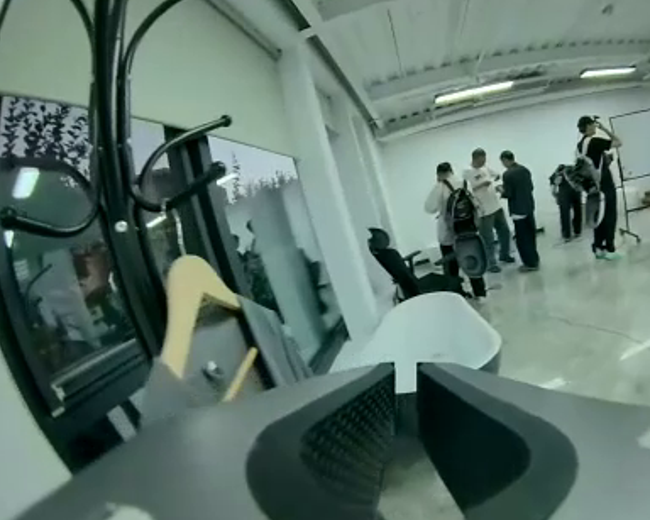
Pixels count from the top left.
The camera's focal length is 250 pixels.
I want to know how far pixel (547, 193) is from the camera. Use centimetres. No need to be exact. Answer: Its depth is about 289 centimetres.
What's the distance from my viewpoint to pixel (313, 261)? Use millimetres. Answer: 1880 millimetres from the camera.
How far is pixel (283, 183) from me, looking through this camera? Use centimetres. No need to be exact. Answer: About 163 centimetres from the camera.
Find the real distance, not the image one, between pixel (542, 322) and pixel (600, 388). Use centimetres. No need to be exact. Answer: It's about 82 centimetres.
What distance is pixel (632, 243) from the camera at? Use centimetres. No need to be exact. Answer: That's 161 centimetres.
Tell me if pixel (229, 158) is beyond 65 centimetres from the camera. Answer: Yes.
